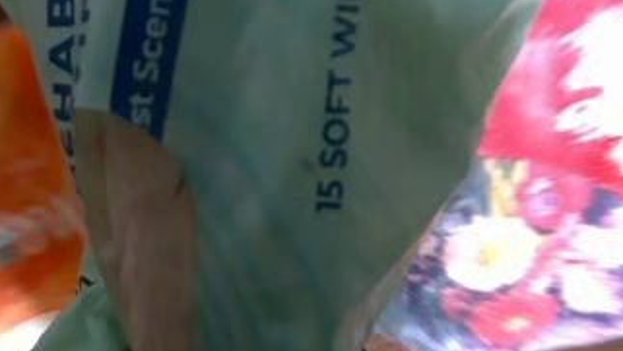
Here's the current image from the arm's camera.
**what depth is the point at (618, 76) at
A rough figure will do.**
about 10cm

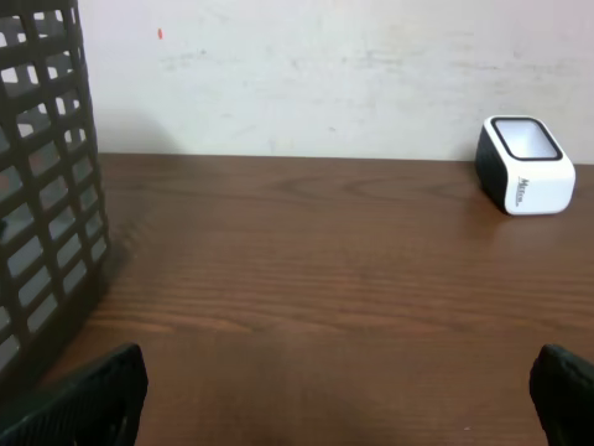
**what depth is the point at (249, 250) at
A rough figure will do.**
about 41cm

